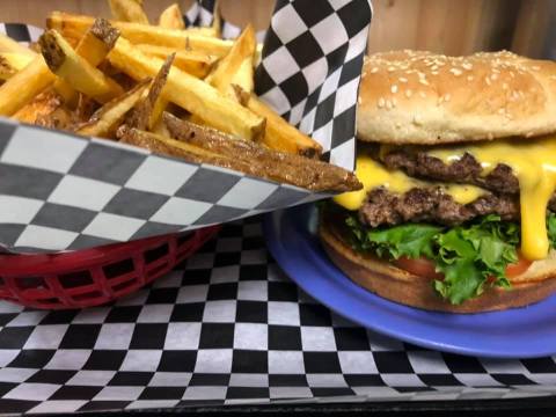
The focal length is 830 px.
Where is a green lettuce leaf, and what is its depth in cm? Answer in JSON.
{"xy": [451, 250], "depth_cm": 39.1}
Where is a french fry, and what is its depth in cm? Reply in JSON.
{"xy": [264, 159], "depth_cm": 34.7}
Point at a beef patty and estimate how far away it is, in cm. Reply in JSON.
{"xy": [451, 170], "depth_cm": 39.6}
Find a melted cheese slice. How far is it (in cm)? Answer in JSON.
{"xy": [397, 184], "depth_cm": 40.9}
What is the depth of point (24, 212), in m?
0.324
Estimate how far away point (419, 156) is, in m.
0.403
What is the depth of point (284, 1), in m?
0.418
